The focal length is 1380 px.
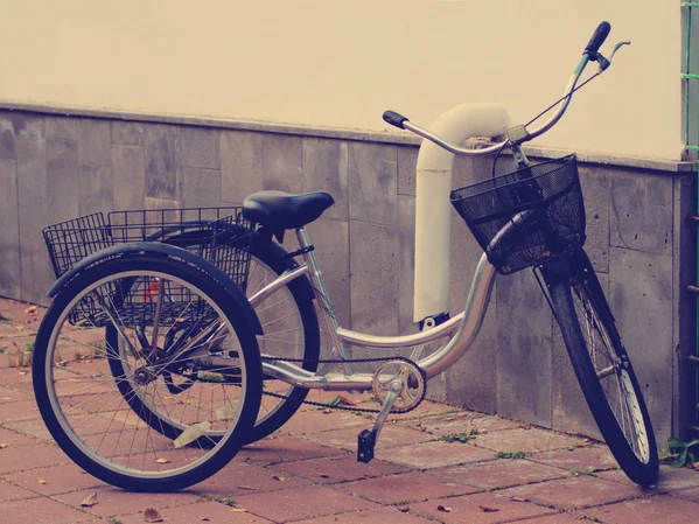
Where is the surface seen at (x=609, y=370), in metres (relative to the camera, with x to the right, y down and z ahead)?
(0.95, 0.40, 5.07)

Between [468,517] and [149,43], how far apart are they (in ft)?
14.8

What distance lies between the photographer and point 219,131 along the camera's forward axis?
7742 mm

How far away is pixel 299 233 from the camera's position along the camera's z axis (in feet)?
17.5

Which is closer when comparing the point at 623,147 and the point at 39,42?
the point at 623,147

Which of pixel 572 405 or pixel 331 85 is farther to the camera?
pixel 331 85

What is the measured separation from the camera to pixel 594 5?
18.8ft

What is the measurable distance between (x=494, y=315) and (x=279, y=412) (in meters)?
1.18

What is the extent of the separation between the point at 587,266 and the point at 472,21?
5.59 ft

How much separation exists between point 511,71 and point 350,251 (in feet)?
4.50

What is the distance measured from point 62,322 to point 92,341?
3.02 m

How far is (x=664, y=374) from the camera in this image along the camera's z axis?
5.50 m

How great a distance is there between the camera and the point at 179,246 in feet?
17.3

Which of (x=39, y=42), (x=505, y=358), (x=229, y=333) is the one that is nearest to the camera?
(x=229, y=333)

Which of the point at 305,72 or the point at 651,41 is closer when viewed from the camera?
the point at 651,41

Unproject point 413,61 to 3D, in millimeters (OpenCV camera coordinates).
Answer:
(307, -960, 6613)

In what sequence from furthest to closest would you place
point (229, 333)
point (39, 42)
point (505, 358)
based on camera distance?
point (39, 42)
point (505, 358)
point (229, 333)

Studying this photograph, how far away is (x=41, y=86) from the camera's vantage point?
9.37 m

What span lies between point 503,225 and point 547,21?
1.50 meters

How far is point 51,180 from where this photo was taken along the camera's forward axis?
9257 mm

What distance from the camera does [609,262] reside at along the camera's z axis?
5.69 m

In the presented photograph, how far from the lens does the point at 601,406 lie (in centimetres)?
476

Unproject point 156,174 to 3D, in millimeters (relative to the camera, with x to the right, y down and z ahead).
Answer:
(-1157, -526, 8304)
